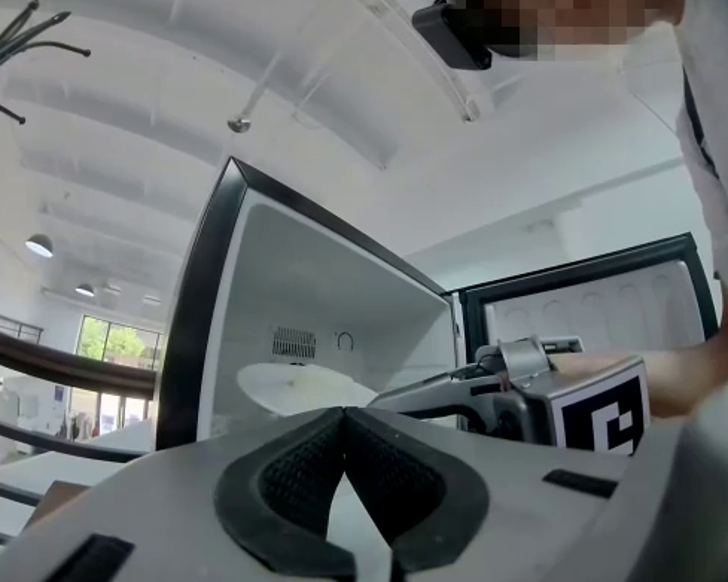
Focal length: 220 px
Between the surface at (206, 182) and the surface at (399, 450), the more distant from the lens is the surface at (206, 182).
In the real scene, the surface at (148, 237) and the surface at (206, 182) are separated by 7 ft, point to point.
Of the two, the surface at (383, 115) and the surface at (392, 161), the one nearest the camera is the surface at (383, 115).
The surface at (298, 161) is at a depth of 11 ft.
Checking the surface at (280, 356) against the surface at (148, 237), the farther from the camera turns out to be the surface at (148, 237).
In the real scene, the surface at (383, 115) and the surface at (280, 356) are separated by 11 ft, point to point.
